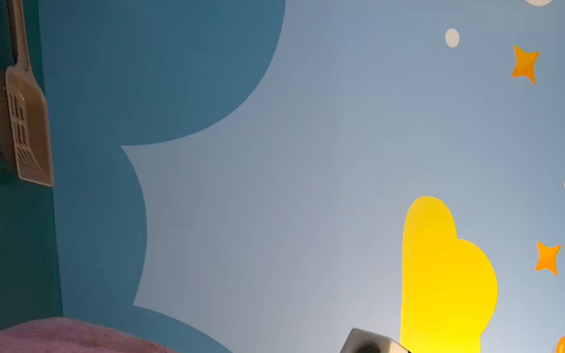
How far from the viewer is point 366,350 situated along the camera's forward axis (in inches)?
9.39

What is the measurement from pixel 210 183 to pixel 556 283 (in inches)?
23.19

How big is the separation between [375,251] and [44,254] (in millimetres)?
444

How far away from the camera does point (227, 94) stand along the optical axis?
61.9 cm

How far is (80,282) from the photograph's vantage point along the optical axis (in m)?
0.561

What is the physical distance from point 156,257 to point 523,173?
1.926 feet

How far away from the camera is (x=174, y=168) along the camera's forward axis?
59.8 centimetres

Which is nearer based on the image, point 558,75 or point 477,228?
point 477,228

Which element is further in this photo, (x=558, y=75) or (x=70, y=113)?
(x=558, y=75)

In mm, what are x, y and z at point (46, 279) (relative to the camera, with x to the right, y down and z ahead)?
(-279, 117, 489)

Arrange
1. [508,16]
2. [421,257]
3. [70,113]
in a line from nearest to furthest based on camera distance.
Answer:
[70,113] → [421,257] → [508,16]

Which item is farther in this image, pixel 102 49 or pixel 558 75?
pixel 558 75

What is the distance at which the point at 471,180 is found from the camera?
0.656 m

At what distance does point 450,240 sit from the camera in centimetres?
64.0

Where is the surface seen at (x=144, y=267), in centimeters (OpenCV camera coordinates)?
(-19.3, 12.3, 57.7)

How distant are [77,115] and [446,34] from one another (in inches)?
21.31

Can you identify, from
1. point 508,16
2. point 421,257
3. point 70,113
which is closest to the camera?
point 70,113

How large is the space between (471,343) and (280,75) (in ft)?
1.622

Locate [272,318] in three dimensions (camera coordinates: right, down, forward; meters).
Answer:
(-0.014, 0.201, 0.591)

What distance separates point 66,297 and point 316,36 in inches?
19.25

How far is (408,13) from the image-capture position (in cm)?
67.0

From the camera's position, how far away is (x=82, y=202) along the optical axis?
0.574 m

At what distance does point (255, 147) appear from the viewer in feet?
2.022
